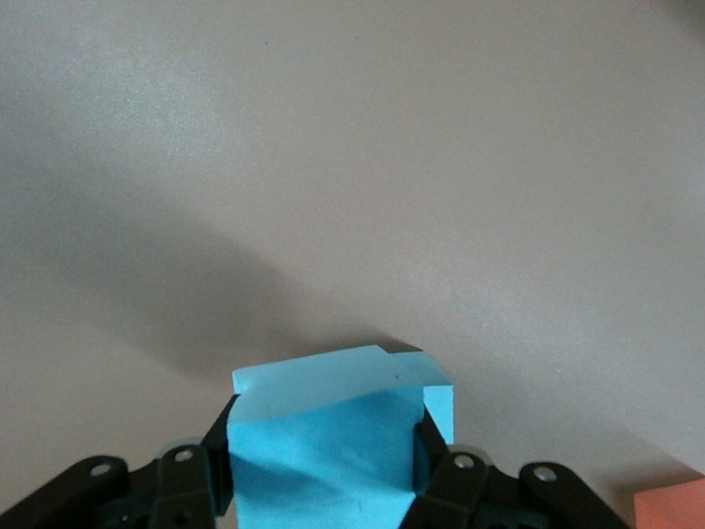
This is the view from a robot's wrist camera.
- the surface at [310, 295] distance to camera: 27.2 centimetres
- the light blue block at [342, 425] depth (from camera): 12.4 centimetres
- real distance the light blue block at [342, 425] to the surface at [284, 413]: 1.7 centimetres
